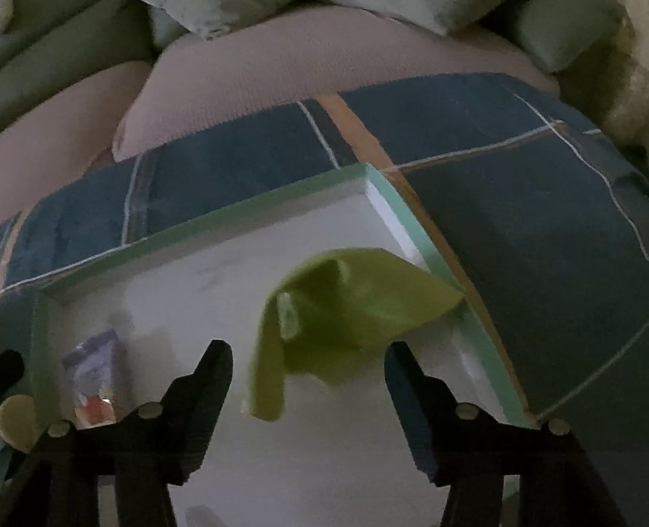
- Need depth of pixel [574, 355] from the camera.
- ~167 millimetres
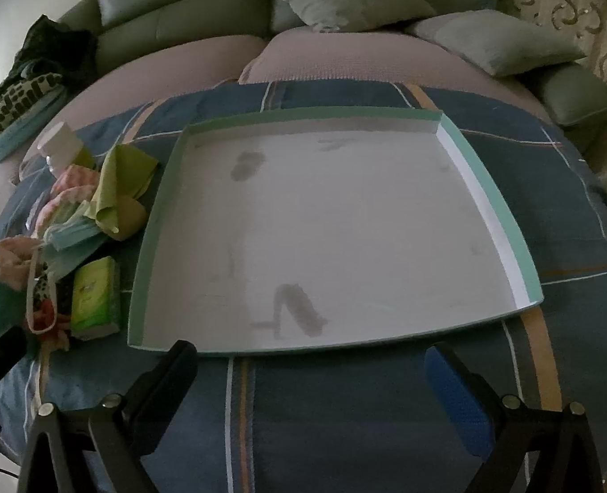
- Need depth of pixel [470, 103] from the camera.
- ~339 millimetres
